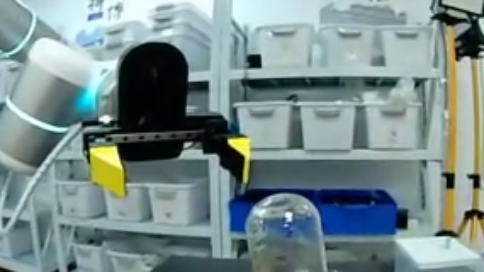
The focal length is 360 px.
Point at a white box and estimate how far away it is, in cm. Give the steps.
Location: (326, 121)
Edge pixels: (303, 126), (354, 126)
Size in pixels = 354 − 303 = 51 px
Actual size ≈ 24.6 cm
Depth = focal length × actual size ÷ size in pixels = 360 × 24.6 ÷ 51 = 173.6 cm
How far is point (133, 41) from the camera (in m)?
1.89
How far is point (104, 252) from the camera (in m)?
2.04
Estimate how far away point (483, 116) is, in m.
2.19
